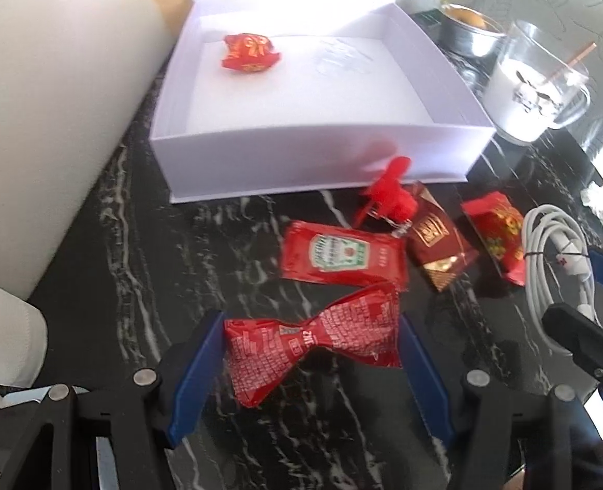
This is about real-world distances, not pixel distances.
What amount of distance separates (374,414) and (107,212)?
0.220 metres

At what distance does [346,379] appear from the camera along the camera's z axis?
0.163m

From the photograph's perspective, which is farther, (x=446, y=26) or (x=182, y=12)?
(x=446, y=26)

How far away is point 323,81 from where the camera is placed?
0.885 feet

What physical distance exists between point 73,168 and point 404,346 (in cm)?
23.7

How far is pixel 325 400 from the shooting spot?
6.21 inches

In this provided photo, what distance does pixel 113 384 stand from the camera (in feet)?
0.495

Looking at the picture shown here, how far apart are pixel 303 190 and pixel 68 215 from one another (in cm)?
17.7

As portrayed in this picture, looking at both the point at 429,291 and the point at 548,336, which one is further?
the point at 429,291

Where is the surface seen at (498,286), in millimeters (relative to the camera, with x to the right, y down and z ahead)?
(138, 31, 192)

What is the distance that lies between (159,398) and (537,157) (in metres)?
0.365

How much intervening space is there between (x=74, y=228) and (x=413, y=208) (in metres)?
0.239

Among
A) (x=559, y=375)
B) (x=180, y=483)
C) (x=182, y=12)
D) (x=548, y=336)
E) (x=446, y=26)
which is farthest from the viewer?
(x=446, y=26)

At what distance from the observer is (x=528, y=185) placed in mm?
237

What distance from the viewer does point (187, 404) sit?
2.92 inches

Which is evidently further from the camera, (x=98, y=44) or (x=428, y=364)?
(x=98, y=44)

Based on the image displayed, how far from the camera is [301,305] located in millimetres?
181

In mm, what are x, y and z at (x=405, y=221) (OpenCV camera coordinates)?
(65, -15, 193)

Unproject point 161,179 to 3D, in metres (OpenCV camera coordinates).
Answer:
(-0.104, -0.047, 0.214)

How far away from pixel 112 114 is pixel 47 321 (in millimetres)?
168

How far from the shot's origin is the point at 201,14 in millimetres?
263

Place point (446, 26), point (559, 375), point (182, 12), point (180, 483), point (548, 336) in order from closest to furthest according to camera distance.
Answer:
point (548, 336)
point (180, 483)
point (559, 375)
point (182, 12)
point (446, 26)

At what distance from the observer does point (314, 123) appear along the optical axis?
0.164 meters
